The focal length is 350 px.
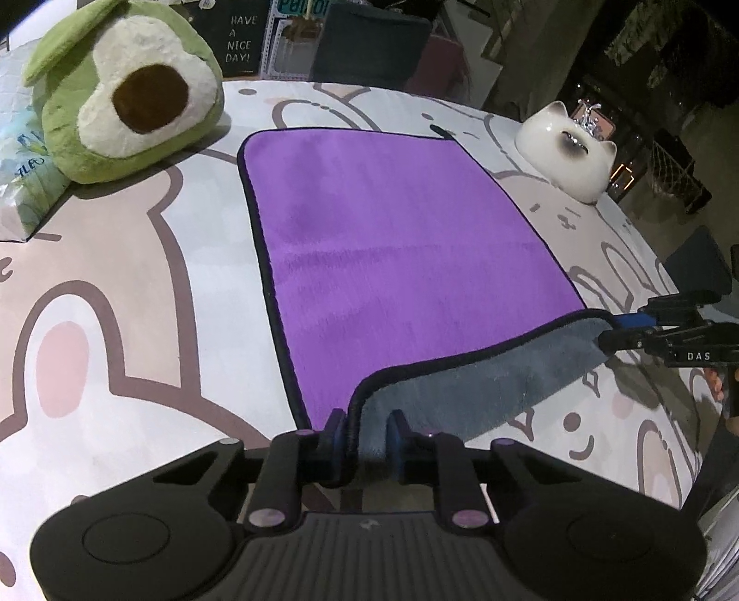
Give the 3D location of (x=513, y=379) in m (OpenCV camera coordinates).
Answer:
(0.098, 0.028, 0.217)

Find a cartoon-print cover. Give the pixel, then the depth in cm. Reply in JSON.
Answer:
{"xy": [116, 324], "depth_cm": 16.9}

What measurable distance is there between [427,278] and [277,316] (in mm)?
114

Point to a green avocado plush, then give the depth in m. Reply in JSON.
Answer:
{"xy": [125, 88], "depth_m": 0.163}

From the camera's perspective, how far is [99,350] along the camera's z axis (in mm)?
158

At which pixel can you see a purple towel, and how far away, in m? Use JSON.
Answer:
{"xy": [393, 241], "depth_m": 0.260}

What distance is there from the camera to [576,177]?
16.97 inches

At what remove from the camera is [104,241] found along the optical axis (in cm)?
19.2

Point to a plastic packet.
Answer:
[19,176]

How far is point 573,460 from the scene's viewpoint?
0.213 meters

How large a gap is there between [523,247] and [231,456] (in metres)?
0.328

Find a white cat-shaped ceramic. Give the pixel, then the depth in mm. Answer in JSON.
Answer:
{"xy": [568, 153], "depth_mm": 415}

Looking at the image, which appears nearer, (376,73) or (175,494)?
(175,494)

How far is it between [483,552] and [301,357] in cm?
15.3

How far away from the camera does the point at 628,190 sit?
1884 millimetres

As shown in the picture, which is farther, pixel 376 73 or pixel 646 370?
pixel 376 73

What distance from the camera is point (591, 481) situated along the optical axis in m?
0.065

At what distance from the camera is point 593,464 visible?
0.710 ft

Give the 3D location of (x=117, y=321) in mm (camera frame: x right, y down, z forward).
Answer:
(-153, -10, 170)

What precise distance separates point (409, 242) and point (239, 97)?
1.019 ft

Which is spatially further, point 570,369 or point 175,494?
point 570,369

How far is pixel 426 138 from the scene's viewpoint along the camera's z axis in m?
0.388
